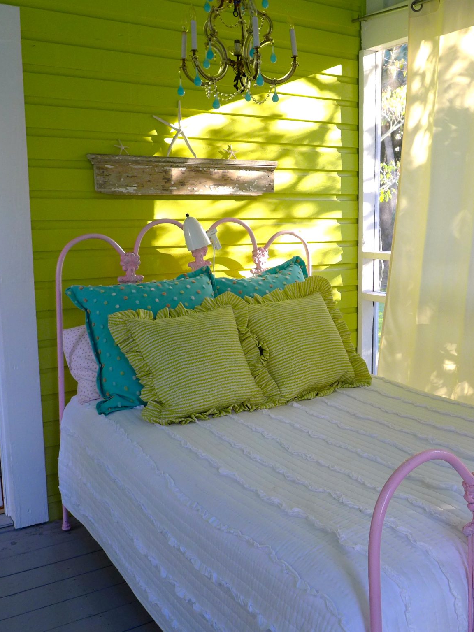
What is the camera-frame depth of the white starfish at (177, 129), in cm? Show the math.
Opposite edges: (178, 100), (195, 157)
Physical size across the view ≈ 28.2 cm
Size in pixels = √((195 − 178)² + (157 − 100)²) = 59 px
Focal length ≈ 680 px
Depth = focal length × physical size / size in pixels = 680 × 28.2 / 59 = 325.0 cm
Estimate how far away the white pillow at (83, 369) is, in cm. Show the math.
Opposite edges: (71, 328), (92, 400)
Physical size across the view ≈ 30.4 cm
Size in pixels = √((92 − 71)² + (400 − 328)²) = 75 px
Depth = focal length × physical size / size in pixels = 680 × 30.4 / 75 = 275.6 cm
